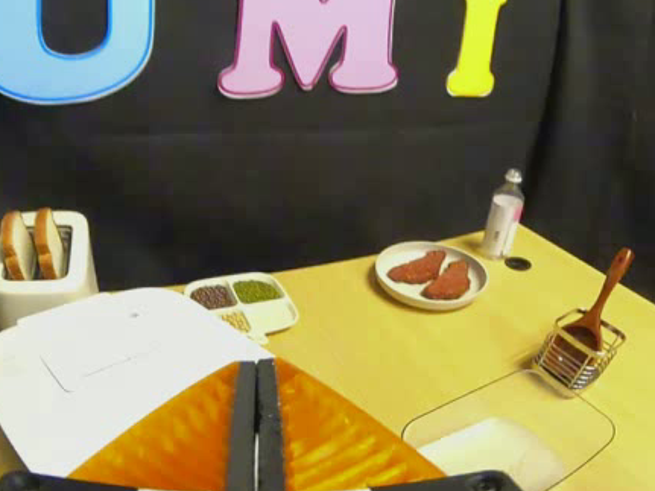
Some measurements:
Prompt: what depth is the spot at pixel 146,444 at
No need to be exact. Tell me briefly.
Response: Estimated at 10 cm.

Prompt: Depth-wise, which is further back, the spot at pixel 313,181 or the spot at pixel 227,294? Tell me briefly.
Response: Farther: the spot at pixel 313,181

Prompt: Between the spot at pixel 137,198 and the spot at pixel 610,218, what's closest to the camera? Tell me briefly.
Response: Going with the spot at pixel 137,198.

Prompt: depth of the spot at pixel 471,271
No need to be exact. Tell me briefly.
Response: About 91 cm.

